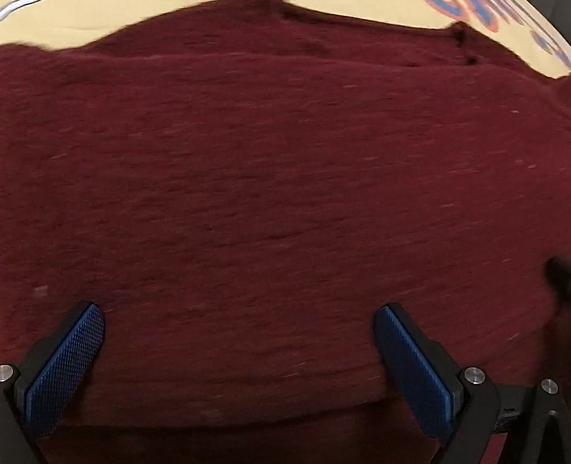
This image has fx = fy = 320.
Q1. For this image, determine the depth of the spot at pixel (x=415, y=7).
a) 40.2 cm
b) 13.7 cm
c) 8.0 cm
d) 23.5 cm
A1. d) 23.5 cm

Q2. How far off is the spot at pixel (x=278, y=65) from whoever took this picture?
a) 106.7 cm
b) 14.7 cm
c) 55.0 cm
d) 28.4 cm
A2. b) 14.7 cm

Q3. Tell me which of the spot at pixel (x=144, y=351) and the spot at pixel (x=29, y=360) sits nearer to the lens.
a) the spot at pixel (x=29, y=360)
b) the spot at pixel (x=144, y=351)
A3. a) the spot at pixel (x=29, y=360)

Q4. Is it the spot at pixel (x=391, y=119) or the spot at pixel (x=431, y=66) that's farther from the camera?
a) the spot at pixel (x=391, y=119)
b) the spot at pixel (x=431, y=66)
A4. b) the spot at pixel (x=431, y=66)

Q5. the depth at the spot at pixel (x=11, y=280)?
a) 9.4 cm
b) 3.1 cm
c) 5.4 cm
d) 1.8 cm
A5. a) 9.4 cm

